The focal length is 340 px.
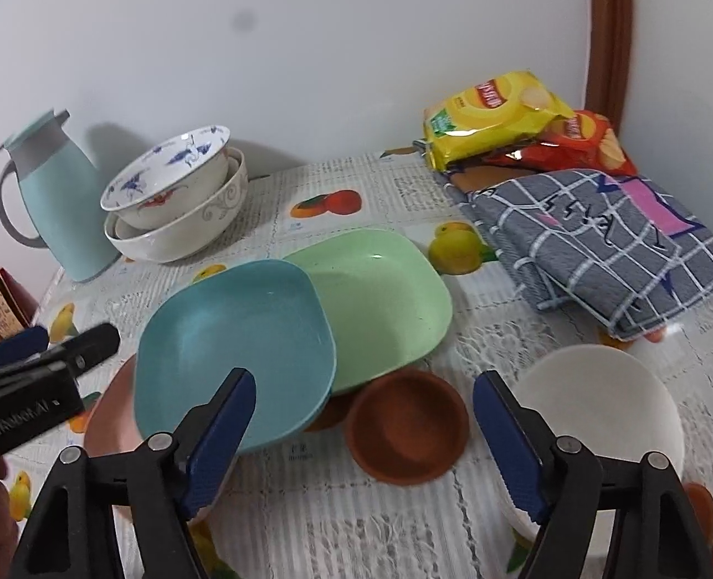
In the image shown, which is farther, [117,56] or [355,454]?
[117,56]

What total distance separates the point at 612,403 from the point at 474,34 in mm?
484

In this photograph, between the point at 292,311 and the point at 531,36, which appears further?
the point at 531,36

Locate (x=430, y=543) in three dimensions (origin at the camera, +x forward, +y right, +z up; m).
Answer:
(0.158, 0.043, -0.151)

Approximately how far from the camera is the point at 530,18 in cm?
34.2

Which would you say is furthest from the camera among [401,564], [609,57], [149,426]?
[609,57]

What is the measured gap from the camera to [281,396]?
0.192m

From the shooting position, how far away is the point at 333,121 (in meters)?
0.443

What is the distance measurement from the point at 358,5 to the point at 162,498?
1.624 feet

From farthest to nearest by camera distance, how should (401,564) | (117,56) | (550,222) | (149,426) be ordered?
(117,56) > (550,222) > (149,426) > (401,564)

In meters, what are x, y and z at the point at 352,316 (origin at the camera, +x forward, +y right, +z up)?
(0.276, -0.003, -0.022)

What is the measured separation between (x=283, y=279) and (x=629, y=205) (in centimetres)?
34.2

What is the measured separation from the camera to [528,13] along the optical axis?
33.6cm

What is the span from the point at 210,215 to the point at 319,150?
221mm

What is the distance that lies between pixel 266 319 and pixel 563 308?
0.232 metres

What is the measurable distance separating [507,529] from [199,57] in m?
0.573

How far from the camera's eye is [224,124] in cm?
41.6

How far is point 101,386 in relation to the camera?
10.19 inches

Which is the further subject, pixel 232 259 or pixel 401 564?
pixel 232 259

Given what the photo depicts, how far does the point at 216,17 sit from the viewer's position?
1.000 feet

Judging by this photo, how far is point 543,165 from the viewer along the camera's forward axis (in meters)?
0.354

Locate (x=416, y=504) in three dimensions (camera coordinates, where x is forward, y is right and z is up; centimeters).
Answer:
(17.6, 3.6, -13.1)

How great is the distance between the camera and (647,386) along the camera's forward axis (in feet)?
0.470
